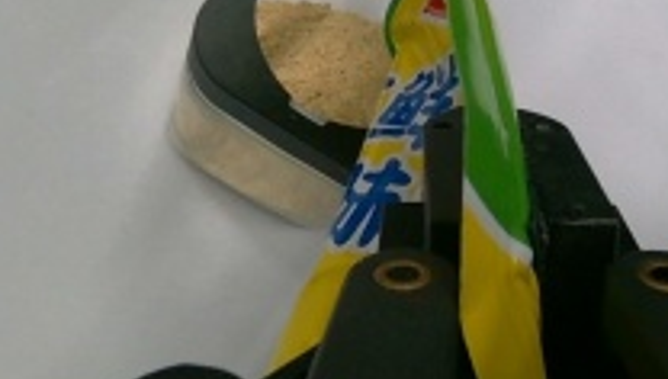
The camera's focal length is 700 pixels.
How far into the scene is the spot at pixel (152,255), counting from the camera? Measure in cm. 24.5cm
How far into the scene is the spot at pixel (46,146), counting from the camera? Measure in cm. 24.3cm
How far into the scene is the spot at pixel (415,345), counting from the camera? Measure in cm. 6.5cm
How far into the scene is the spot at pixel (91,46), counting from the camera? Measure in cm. 25.3cm
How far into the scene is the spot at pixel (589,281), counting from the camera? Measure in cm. 8.1cm
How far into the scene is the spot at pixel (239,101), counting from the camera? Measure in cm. 17.9cm
